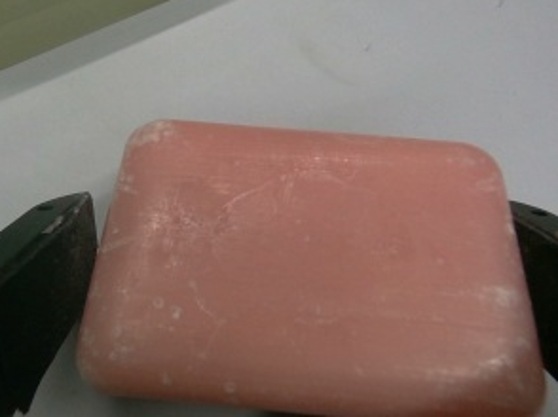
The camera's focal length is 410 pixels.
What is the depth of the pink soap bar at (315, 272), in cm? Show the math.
Actual size ~ 7.0 cm
Endpoints: (99, 256), (524, 289)
Size in the image = sqrt((524 - 99)**2 + (289 - 256)**2) = 426 px
Distance = focal length * actual size / size in the image = 410 * 7.0 / 426 = 6.7 cm
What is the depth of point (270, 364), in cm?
6.1
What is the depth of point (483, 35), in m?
0.132
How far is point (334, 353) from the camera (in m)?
0.061
